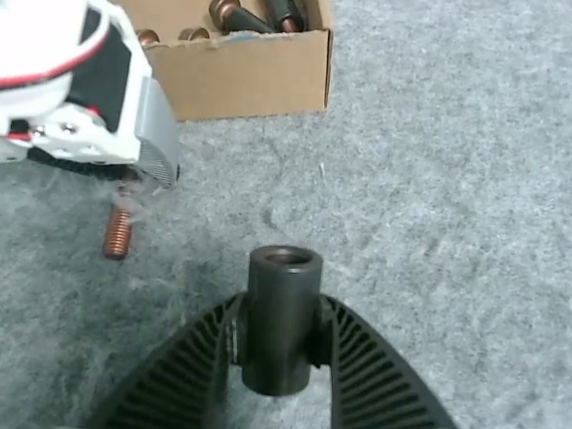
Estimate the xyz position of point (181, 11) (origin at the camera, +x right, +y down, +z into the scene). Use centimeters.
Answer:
(-6.6, -12.8, 29.0)

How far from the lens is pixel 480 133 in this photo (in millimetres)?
231

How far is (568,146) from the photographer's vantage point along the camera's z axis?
0.225 metres

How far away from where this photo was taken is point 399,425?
0.077 metres

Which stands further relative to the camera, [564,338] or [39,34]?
[564,338]

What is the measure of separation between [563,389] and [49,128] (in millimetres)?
198

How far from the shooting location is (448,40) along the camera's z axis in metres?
0.272

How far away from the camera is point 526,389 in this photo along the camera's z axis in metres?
0.164

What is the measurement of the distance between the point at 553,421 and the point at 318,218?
0.394ft

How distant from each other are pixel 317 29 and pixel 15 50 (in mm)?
139

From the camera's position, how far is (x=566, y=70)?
25.5 cm

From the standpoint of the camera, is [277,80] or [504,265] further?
[277,80]

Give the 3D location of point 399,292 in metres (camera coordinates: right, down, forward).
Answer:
(0.047, 0.033, 0.186)

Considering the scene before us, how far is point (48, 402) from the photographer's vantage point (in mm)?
169

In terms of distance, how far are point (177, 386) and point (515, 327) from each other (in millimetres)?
146

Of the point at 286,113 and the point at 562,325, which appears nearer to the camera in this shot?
the point at 562,325

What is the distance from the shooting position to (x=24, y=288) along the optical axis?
0.194 m

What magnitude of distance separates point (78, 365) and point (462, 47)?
26.1cm

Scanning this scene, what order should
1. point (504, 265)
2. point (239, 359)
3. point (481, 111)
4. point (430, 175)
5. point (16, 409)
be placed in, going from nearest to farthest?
point (239, 359), point (16, 409), point (504, 265), point (430, 175), point (481, 111)

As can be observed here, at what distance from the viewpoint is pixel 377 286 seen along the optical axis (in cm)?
18.8

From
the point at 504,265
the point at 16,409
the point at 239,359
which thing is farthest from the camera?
the point at 504,265

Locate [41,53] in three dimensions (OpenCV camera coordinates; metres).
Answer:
(-0.065, -0.043, 0.124)
